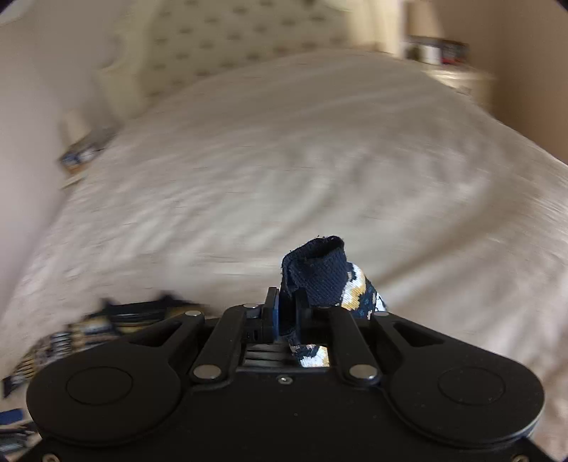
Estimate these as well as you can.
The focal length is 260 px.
Can you tell how far pixel 94,204 is from the camera? Give it in mm. Roughly is fine.
795
Pixel 257,52 is how far from the camera? Give it in mm. Roughly is fine.
1161
How far off is pixel 452,260 from whoever took this picture? Give it in mm. Roughly is fine.
324
Based on this photo, what's the distance between pixel 452,260 and pixel 94,204? Give it in mm. Roughly is fine.
1079
